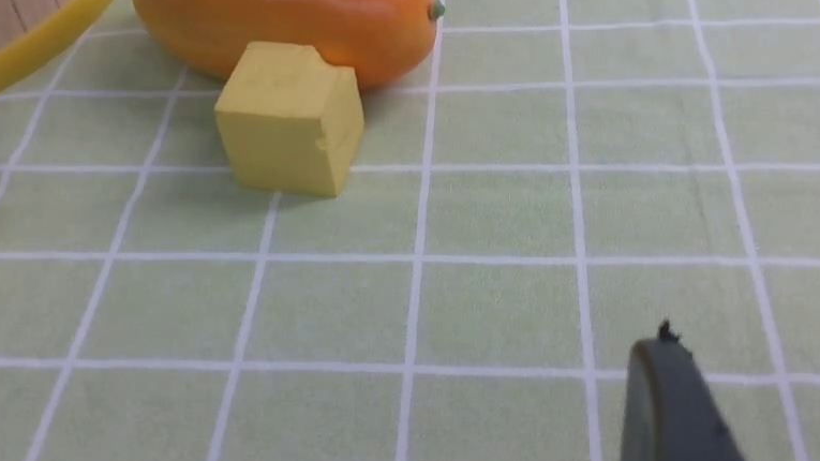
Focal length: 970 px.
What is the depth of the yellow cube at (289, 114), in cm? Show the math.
Real size ≈ 4.8 cm
Opposite edges: (281, 190), (297, 46)
Size in the image = √((297 - 281)² + (190 - 46)²) = 145 px
Distance from the camera = focal length × real size / size in the image = 970 × 4.8 / 145 = 32.1 cm
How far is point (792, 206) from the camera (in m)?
0.298
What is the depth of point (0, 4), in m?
0.367
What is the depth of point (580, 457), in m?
0.246
